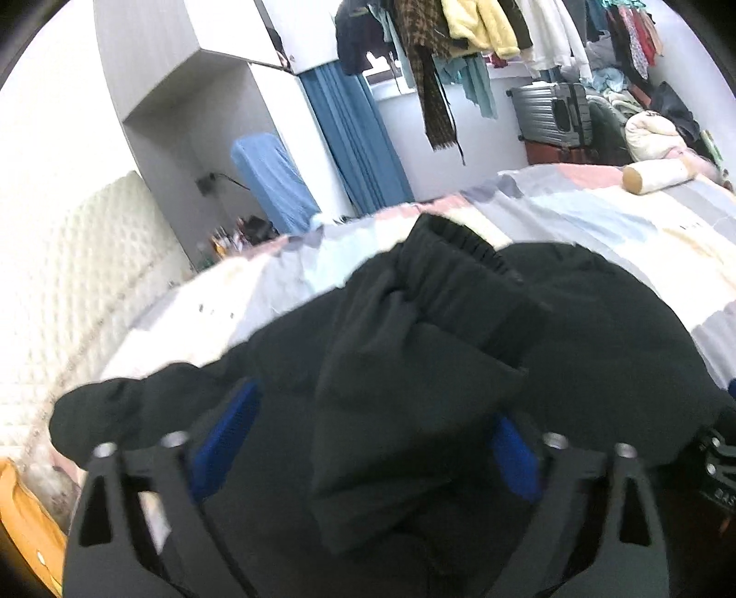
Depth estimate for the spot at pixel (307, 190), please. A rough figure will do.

109 centimetres.

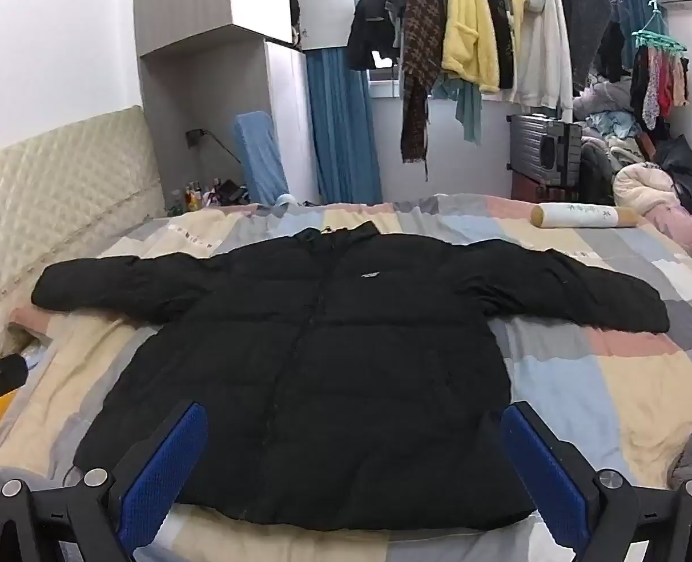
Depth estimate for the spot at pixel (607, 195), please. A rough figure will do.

158 centimetres.

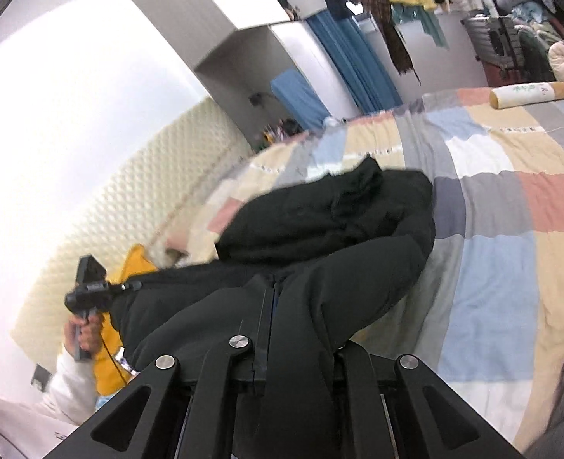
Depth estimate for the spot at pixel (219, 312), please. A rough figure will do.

15 centimetres.

